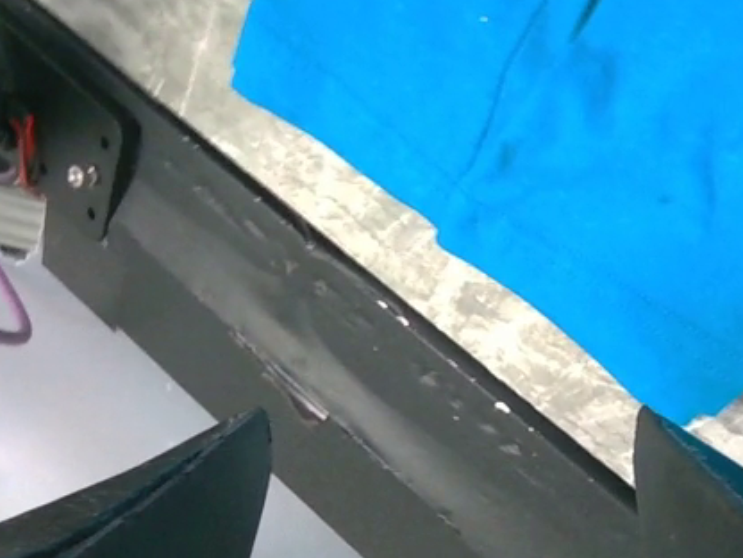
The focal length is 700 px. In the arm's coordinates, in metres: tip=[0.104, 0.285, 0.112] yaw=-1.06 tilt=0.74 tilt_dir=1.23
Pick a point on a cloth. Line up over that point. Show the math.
Cloth: pixel (659, 120)
Spot straight below the gripper: (613, 314)
Error right in the picture ≈ 0.010 m
Error up in the picture ≈ 0.061 m
Picture right, in the arm's axes = (cos(yaw), sin(yaw)) = (cos(-1.06), sin(-1.06)) = (0.489, -0.872)
Picture up, in the arm's axes = (-sin(yaw), cos(yaw)) = (0.872, 0.489)
Move = error right × picture right + error up × picture up = 0.010 × (0.489, -0.872) + 0.061 × (0.872, 0.489) = (0.058, 0.021) m
Target = tip + move = (0.104, 0.285) + (0.058, 0.021) = (0.162, 0.306) m
Distance to move = √(0.058² + 0.021²) = 0.062 m
Lined up to begin with (within 0.02 m)? 0.062 ≥ 0.02, so no
